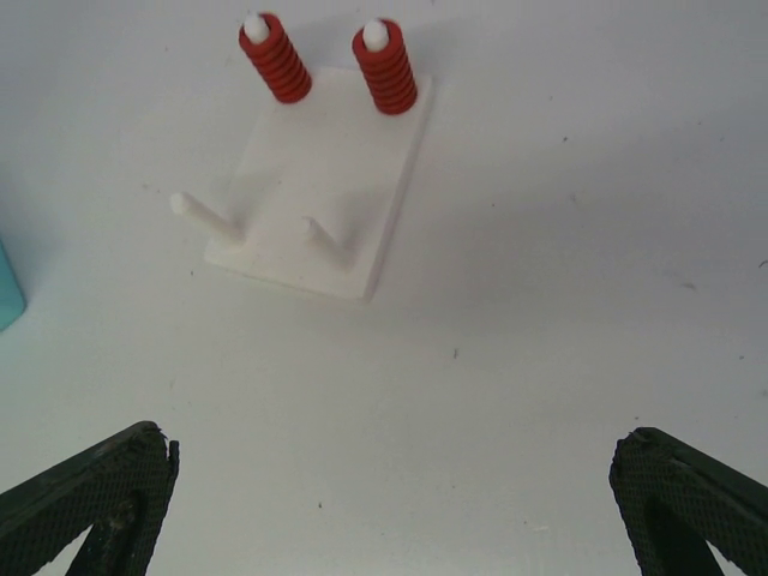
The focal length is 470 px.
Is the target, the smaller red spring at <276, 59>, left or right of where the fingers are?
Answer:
left
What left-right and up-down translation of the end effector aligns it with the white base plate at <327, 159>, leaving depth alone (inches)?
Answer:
left: 1.6 and up: 0.4
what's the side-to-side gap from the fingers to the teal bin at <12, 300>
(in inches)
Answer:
left: 11.3
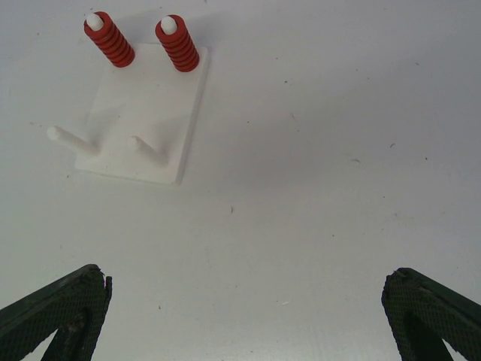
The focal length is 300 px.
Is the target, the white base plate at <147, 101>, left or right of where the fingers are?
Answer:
left
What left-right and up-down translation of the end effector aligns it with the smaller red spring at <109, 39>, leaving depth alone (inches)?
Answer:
left: 5.5 and up: 2.8
